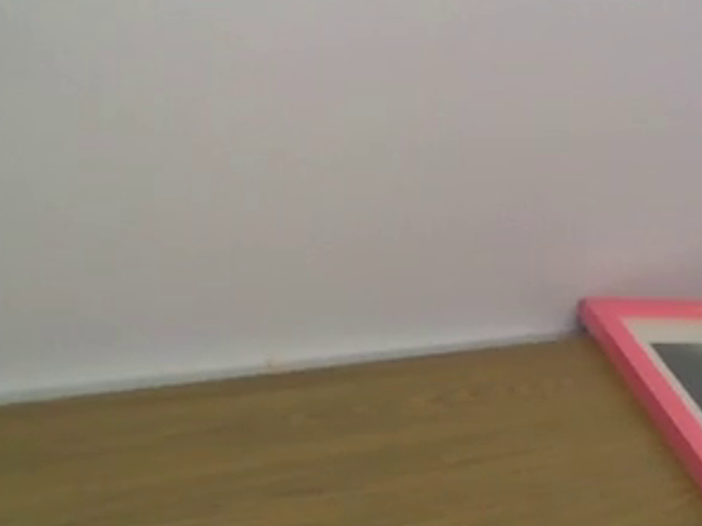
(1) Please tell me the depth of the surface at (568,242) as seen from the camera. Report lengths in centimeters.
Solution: 77.3 centimetres
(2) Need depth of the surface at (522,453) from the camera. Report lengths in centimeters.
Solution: 63.6 centimetres
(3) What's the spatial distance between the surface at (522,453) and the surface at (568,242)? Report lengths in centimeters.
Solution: 21.3 centimetres
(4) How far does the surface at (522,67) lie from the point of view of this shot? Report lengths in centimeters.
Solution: 67.6 centimetres
